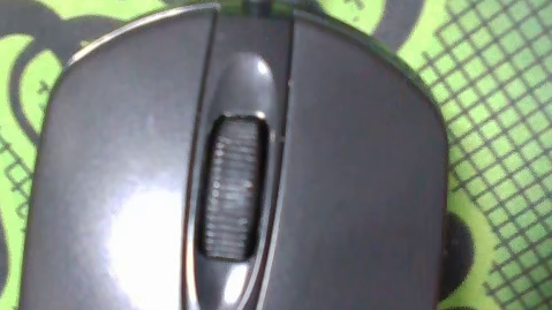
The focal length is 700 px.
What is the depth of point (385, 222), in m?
0.095
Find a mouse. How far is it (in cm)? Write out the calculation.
Location: (233, 270)
Endpoints: (33, 193), (443, 224)
Size in pixels = sqrt((443 - 33)^2 + (224 - 193)^2) = 411 px
True size ≈ 5.7 cm
Depth = focal length * true size / size in pixels = 700 * 5.7 / 411 = 9.7 cm
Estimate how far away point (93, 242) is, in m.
0.095
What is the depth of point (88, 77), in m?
0.099
